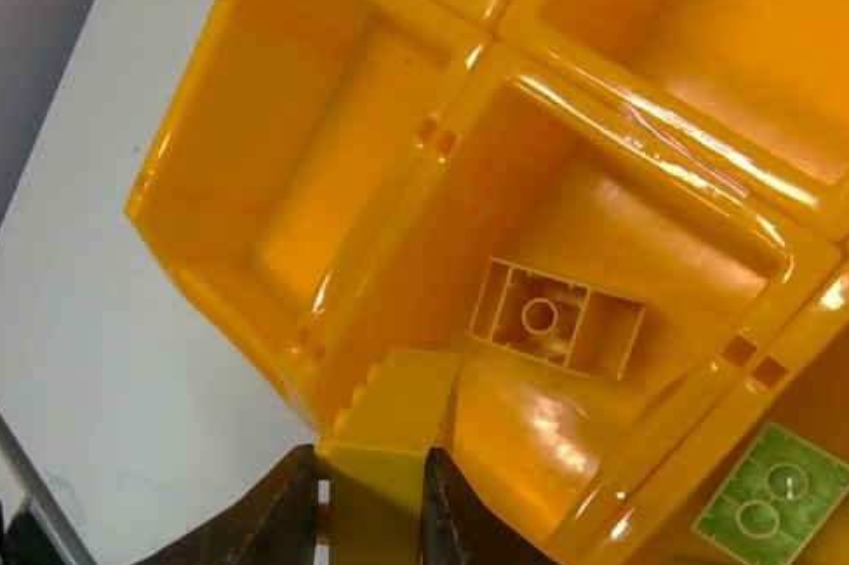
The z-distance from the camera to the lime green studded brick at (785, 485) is 23cm.
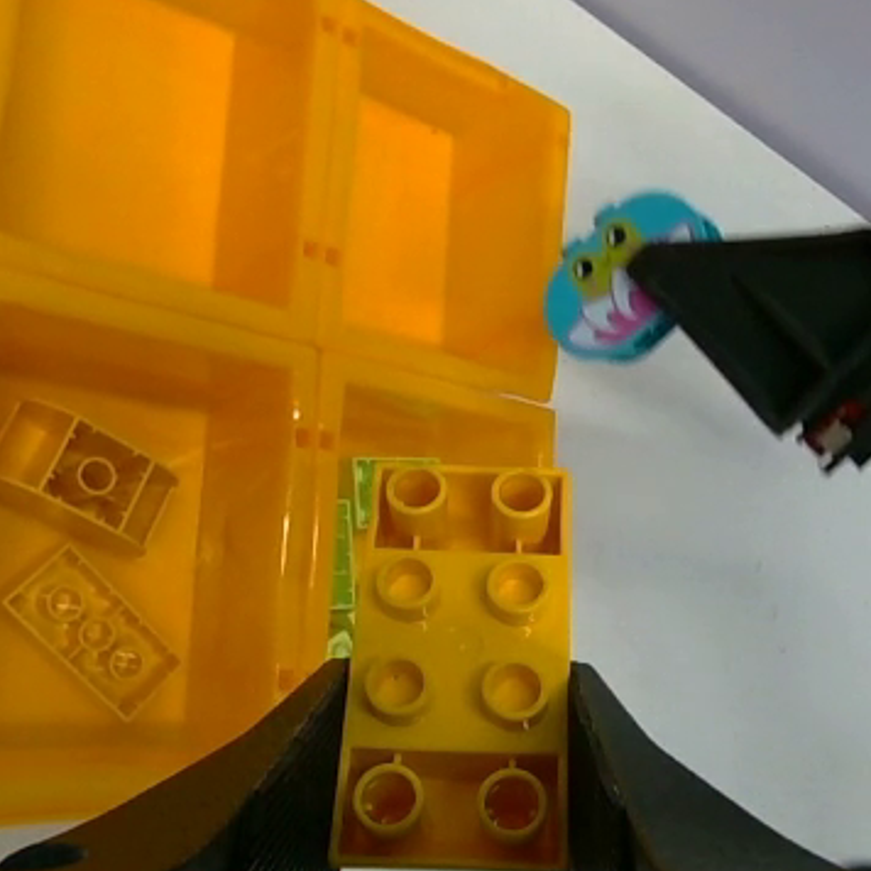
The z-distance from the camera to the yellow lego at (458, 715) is 13cm.
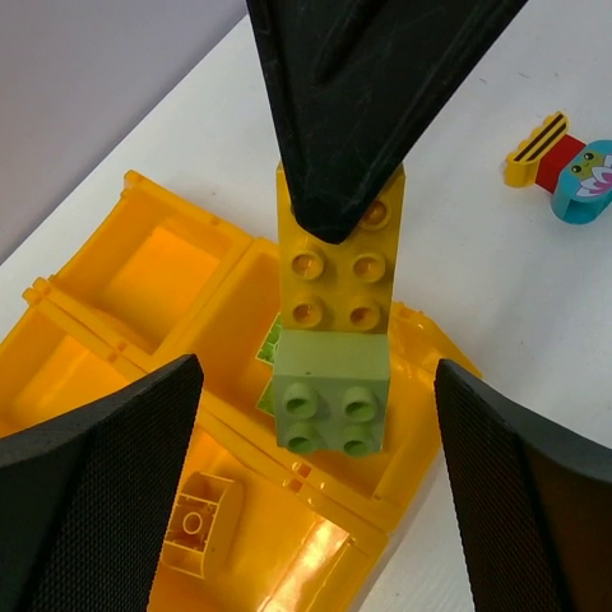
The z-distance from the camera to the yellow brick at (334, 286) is 13cm.
